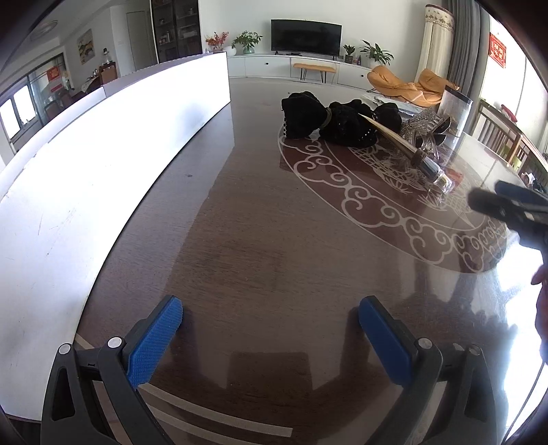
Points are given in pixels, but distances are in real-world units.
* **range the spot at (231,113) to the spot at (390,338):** 0.334 metres
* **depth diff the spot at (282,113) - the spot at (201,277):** 0.153 metres
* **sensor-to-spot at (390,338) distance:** 0.071 metres
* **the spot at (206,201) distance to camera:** 0.166 metres
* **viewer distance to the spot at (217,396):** 0.085 metres
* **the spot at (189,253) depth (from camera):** 0.137 metres
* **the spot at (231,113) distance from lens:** 0.283 metres
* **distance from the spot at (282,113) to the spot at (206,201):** 0.208 metres
